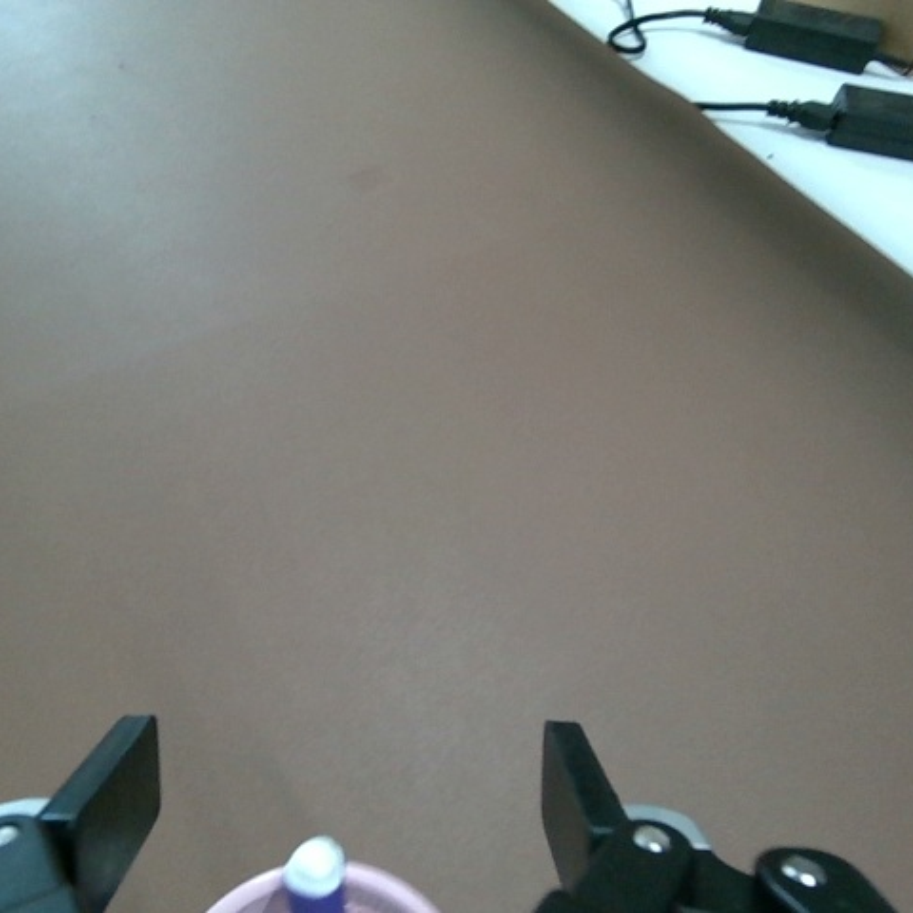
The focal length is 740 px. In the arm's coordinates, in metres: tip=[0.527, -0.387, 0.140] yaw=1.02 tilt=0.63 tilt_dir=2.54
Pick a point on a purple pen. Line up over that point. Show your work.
Purple pen: pixel (312, 874)
Spot straight below the gripper: (364, 817)
Offset right in the image ≈ -0.017 m
Offset up in the image ≈ -0.021 m
Image right, in the arm's axes = (cos(yaw), sin(yaw)) = (cos(1.02), sin(1.02)) = (0.523, 0.852)
Image up, in the arm's axes = (-sin(yaw), cos(yaw)) = (-0.852, 0.523)
Move = offset right × image right + offset up × image up = -0.017 × (0.523, 0.852) + (-0.021) × (-0.852, 0.523) = (0.009, -0.025) m
Target = tip + move = (0.527, -0.387) + (0.009, -0.025) = (0.536, -0.412) m
Length of the move = √(0.009² + (-0.025)²) = 0.027 m
Already lined up (within 0.02 m)? 0.027 ≥ 0.02, so no
